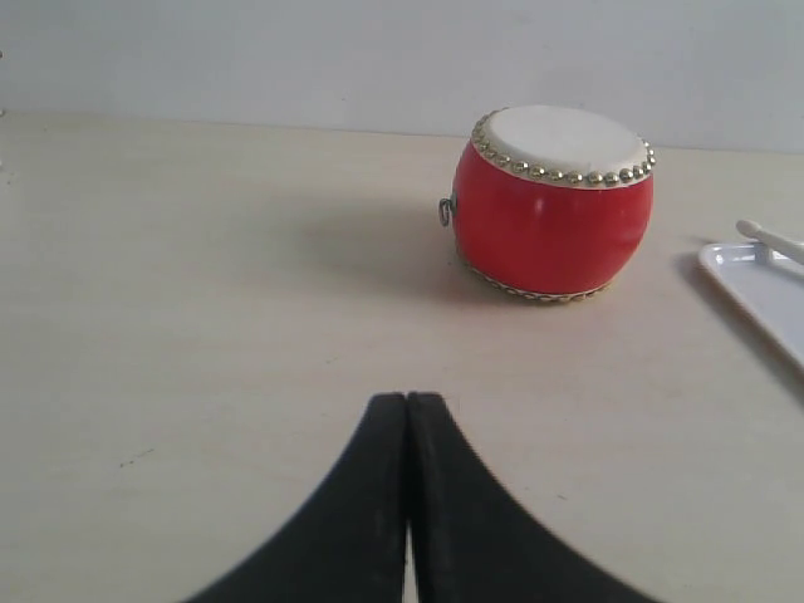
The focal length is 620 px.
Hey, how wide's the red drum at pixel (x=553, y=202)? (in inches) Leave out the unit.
5.3
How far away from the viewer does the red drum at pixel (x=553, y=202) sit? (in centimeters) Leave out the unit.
38.3
